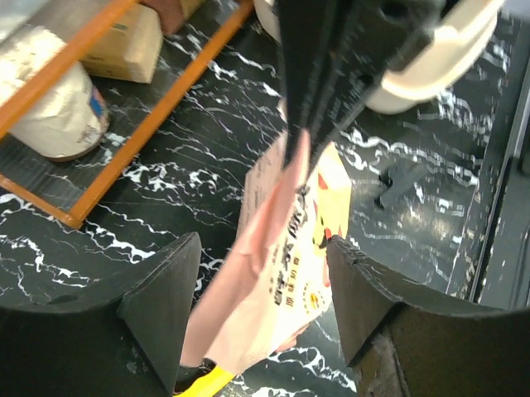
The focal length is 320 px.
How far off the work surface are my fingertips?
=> The tool tip's height over the work surface is 289 mm.
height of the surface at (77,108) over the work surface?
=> The surface at (77,108) is 101 mm above the work surface.
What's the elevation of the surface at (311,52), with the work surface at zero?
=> Measured up from the work surface, the surface at (311,52) is at 343 mm.
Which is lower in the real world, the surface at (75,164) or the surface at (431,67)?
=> Of the surface at (75,164) and the surface at (431,67), the surface at (75,164) is lower.
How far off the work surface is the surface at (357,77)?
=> The surface at (357,77) is 340 mm above the work surface.
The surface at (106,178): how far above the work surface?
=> Measured up from the work surface, the surface at (106,178) is at 24 mm.
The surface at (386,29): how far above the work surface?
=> Relative to the work surface, the height of the surface at (386,29) is 362 mm.
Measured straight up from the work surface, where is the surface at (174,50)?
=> Relative to the work surface, the height of the surface at (174,50) is 0 mm.
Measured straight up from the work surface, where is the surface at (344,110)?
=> Measured up from the work surface, the surface at (344,110) is at 323 mm.
